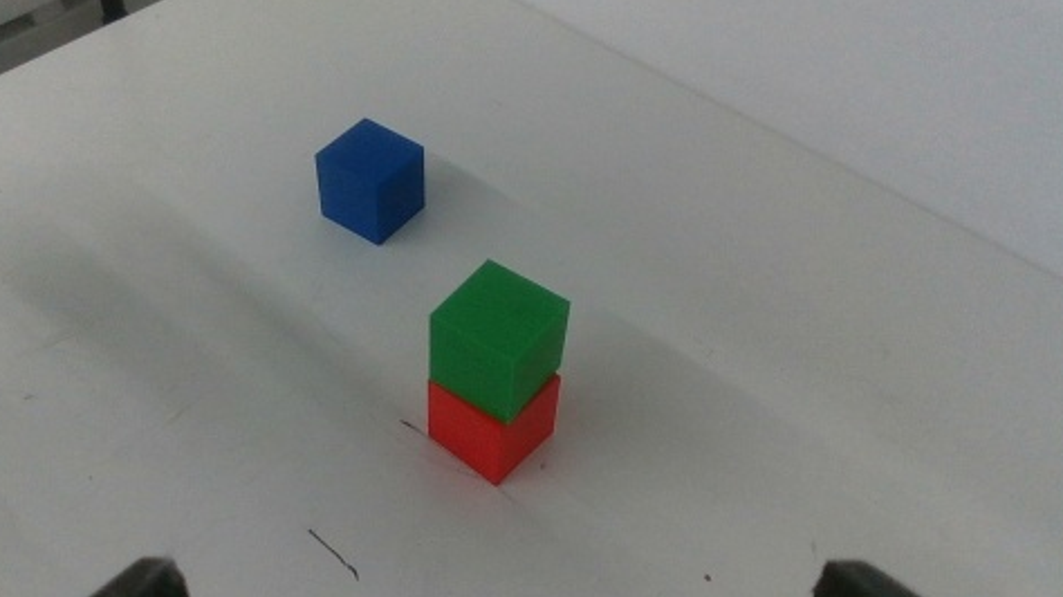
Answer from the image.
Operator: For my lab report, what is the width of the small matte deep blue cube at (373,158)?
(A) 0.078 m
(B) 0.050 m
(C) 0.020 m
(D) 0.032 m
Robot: A
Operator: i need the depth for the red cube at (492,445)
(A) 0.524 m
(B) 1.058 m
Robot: A
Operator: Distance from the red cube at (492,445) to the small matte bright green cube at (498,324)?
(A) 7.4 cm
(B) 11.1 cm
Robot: A
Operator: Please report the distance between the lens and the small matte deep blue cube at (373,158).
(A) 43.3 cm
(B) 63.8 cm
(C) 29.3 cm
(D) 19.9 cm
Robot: B
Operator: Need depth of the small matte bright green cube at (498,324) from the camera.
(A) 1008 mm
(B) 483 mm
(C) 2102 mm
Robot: B
